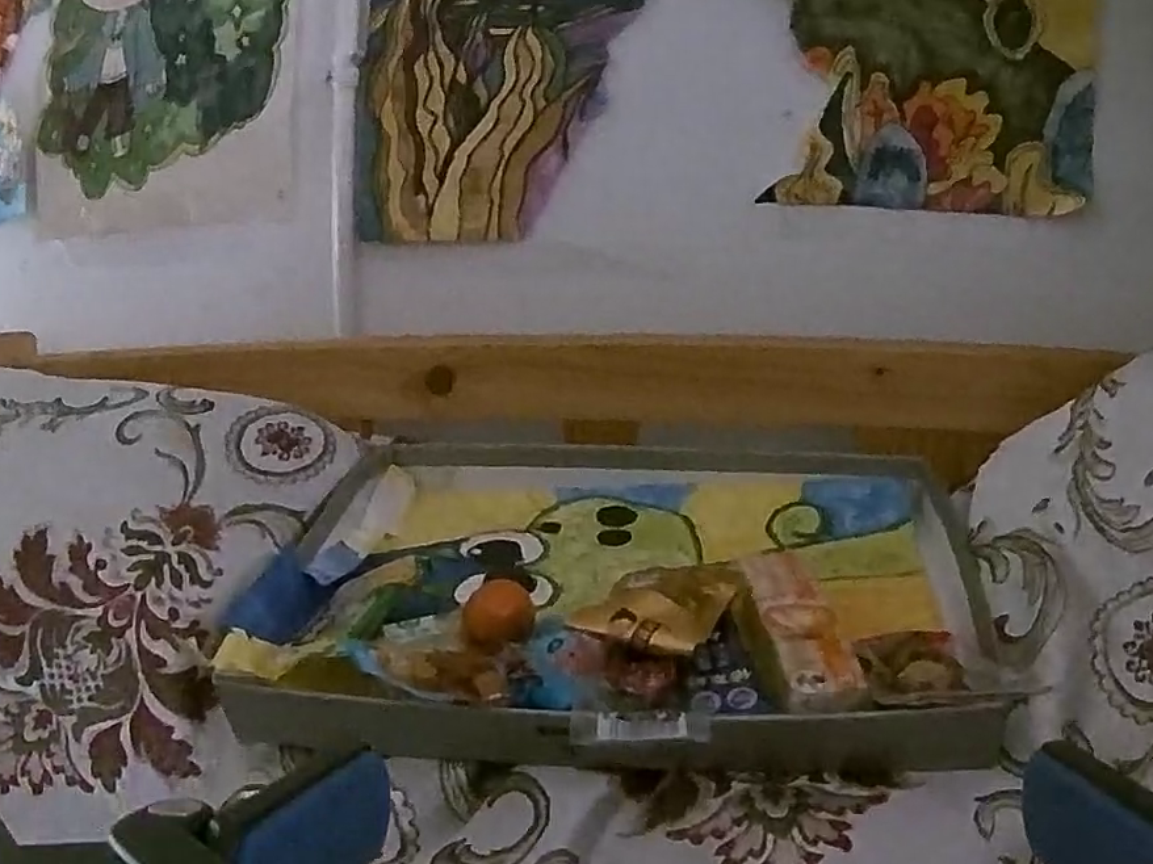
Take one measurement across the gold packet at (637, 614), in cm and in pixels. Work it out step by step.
Actual size ≈ 7.0 cm
Opposite edges: (567, 618), (726, 609)
Apparent size = √((726 - 567)² + (618 - 609)²) = 159 px
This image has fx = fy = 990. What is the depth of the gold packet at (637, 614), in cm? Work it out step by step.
Distance = focal length × actual size / apparent size = 990 × 7.0 / 159 = 43.6 cm
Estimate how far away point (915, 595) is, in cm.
52.1
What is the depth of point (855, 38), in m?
0.620
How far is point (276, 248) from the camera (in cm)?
67.3
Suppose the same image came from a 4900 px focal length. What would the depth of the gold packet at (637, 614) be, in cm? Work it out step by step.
Distance = focal length × actual size / apparent size = 4900 × 7.0 / 159 = 215.7 cm
